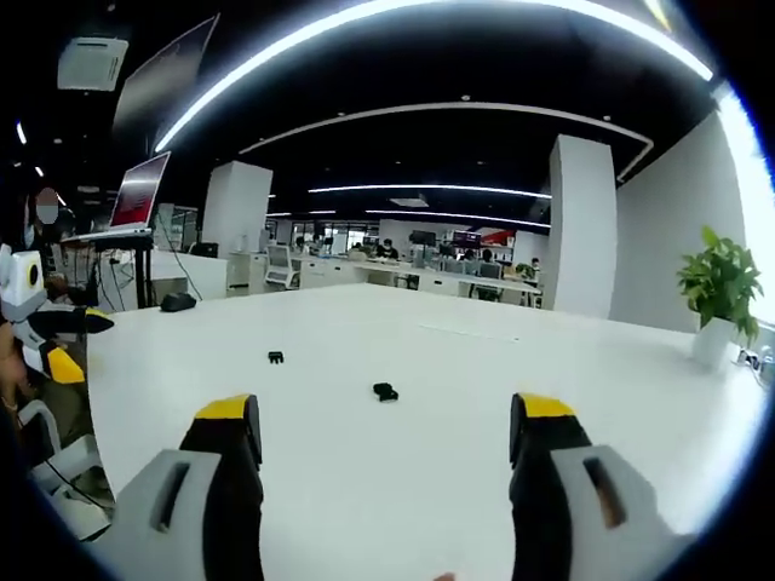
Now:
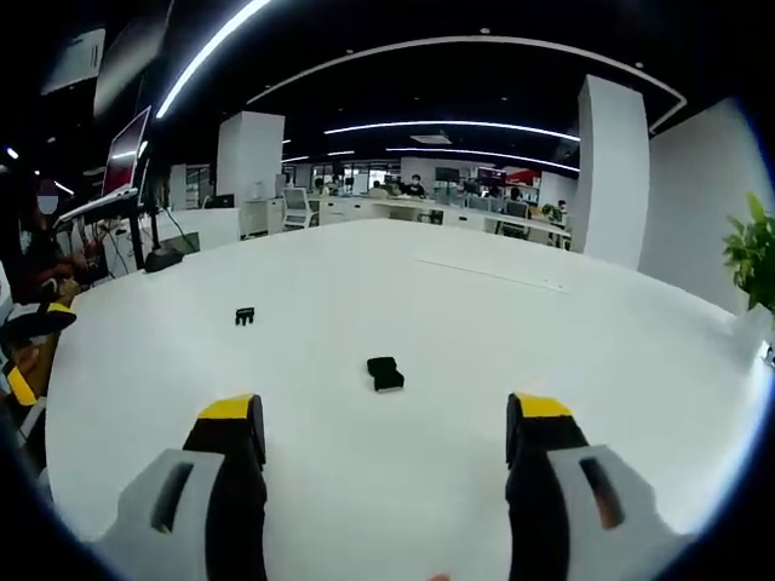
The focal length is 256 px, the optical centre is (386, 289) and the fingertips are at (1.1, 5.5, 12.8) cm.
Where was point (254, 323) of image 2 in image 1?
[283, 363]
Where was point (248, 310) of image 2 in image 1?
[278, 353]
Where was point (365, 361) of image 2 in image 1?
[370, 385]
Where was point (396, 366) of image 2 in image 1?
[393, 389]
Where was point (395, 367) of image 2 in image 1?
[393, 390]
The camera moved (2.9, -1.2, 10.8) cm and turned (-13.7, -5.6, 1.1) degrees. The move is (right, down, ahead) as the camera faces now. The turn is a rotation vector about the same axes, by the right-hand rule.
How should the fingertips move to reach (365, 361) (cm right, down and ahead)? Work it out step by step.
Same point in image 1: (370, 385)
Lens distortion: too large to triangulate
Estimated depth ≈ 18.8 cm
Right of the camera ≈ -1.7 cm
Down from the camera ≈ 5.4 cm
Offset = (right, down, depth) − fingertips = (-1.7, 5.4, 18.8) − (1.1, 5.5, 12.8) = (-2.8, -0.1, 6.0) cm
Between the fingers? no
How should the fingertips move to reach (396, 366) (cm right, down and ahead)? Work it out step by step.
Same point in image 1: (393, 389)
Lens distortion: too large to triangulate
Estimated depth ≈ 17.4 cm
Right of the camera ≈ 0.7 cm
Down from the camera ≈ 5.4 cm
Offset = (right, down, depth) − fingertips = (0.7, 5.4, 17.4) − (1.1, 5.5, 12.8) = (-0.4, -0.1, 4.6) cm
Between the fingers? no
